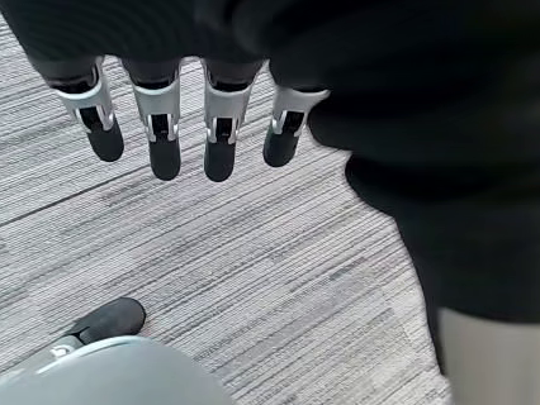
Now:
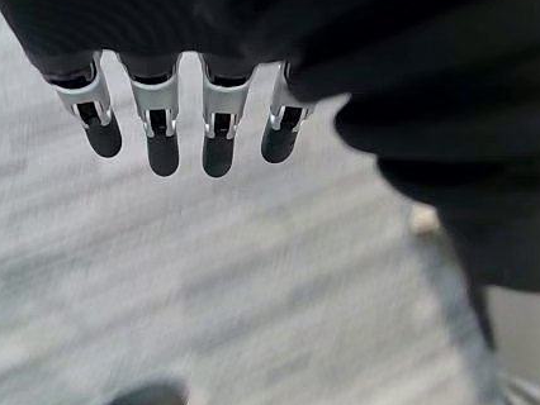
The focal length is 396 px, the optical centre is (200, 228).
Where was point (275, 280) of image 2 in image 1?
[322, 189]
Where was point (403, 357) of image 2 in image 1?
hidden
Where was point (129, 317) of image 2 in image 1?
[209, 225]
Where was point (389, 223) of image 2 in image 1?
hidden
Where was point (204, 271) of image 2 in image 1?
[265, 184]
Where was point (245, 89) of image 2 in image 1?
on the gripper
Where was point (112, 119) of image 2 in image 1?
on the gripper
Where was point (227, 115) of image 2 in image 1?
on the gripper
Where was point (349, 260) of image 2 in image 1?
hidden
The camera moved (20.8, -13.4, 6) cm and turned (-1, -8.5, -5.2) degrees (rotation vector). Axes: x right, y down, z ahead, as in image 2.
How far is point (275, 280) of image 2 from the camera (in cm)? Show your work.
Same point in image 1: (322, 189)
Lens distortion: small
Without the rotation = (322, 189) rotated by (1, 8.5, 5.2) degrees = (394, 194)
Shift in x = 394 − 275 = 119 px
Pixels from centre = 394 − 200 = 194 px
Depth = (focal length × move right − pixels from centre × move ahead) / shift = (396 × 20.8 − 194 × 6) / 119 = (8236.8 − 1164) / 119 = 7072.8 / 119 = 59.4 cm
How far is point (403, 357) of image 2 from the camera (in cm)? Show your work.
Same point in image 1: hidden, so can't triangulate
Estimated depth ≈ 61.9 cm
